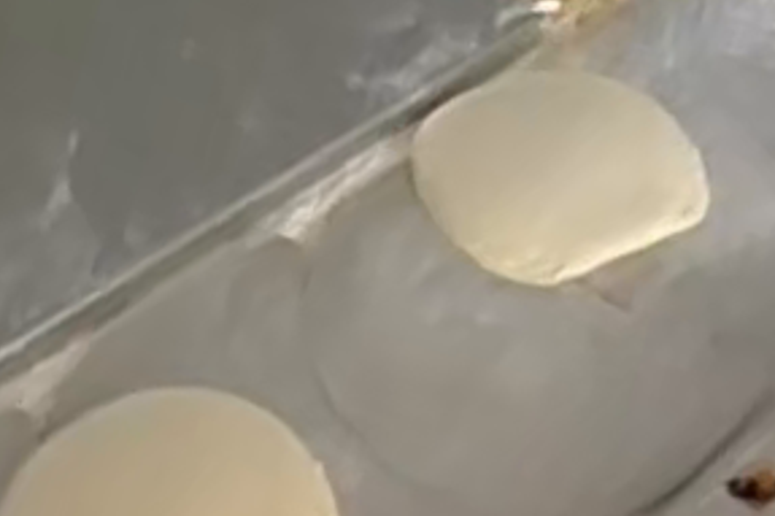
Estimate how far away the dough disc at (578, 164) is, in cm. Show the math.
Endpoints: (411, 179), (708, 179)
True size ≈ 10.2 cm
Size in pixels = 708 − 411 = 297 px
Focal length ≈ 1740 px
Distance = focal length × true size ÷ size in pixels = 1740 × 10.2 ÷ 297 = 59.8 cm
